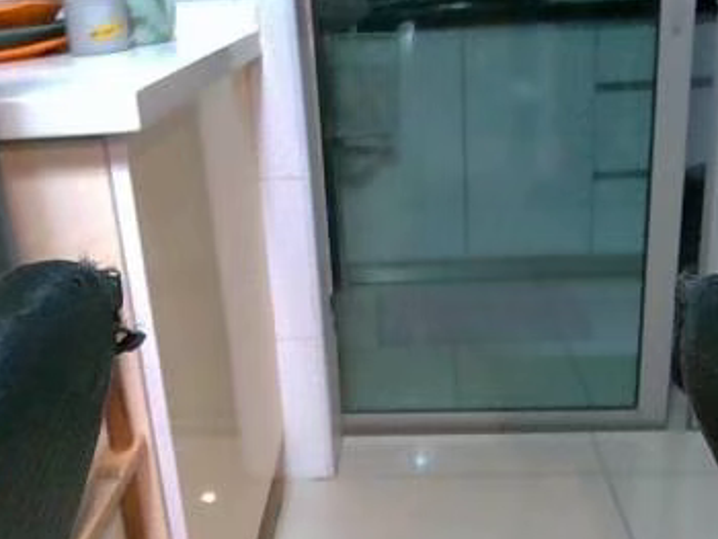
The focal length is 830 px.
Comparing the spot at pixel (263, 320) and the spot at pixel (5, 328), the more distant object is the spot at pixel (263, 320).
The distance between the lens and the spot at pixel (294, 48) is 43.9in.
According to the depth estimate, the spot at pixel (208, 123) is 36.5in from the camera.
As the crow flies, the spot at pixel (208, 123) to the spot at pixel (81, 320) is 34.2in.
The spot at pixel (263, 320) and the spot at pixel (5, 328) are 43.9in apart.
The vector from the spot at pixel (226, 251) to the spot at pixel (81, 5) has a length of 13.4in.
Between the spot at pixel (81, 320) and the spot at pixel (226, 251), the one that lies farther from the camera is the spot at pixel (226, 251).
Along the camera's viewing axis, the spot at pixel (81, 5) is 37.8in out.
